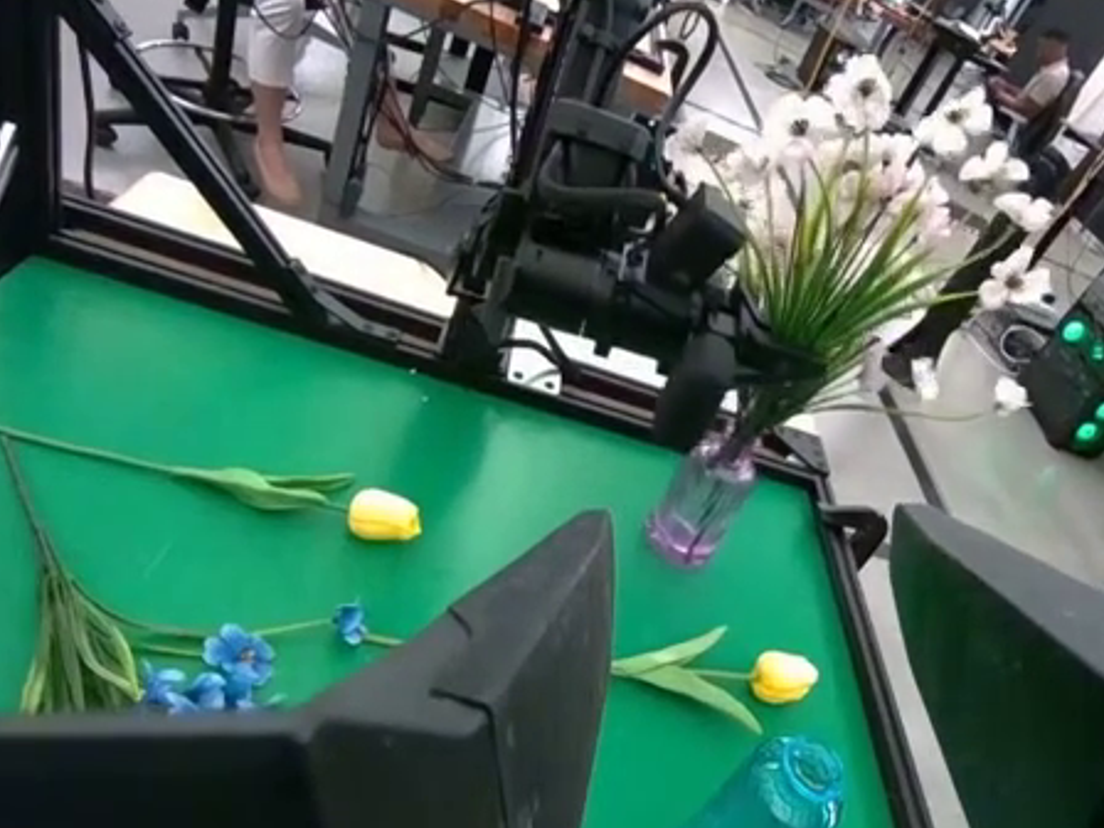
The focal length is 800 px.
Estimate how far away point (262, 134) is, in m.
2.21
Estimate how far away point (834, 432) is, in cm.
270.9
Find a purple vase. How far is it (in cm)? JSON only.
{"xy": [691, 518], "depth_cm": 62.7}
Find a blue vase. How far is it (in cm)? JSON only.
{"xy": [772, 811], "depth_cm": 40.0}
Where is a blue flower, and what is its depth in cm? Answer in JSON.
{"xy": [240, 654], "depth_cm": 45.7}
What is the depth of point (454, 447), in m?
0.68
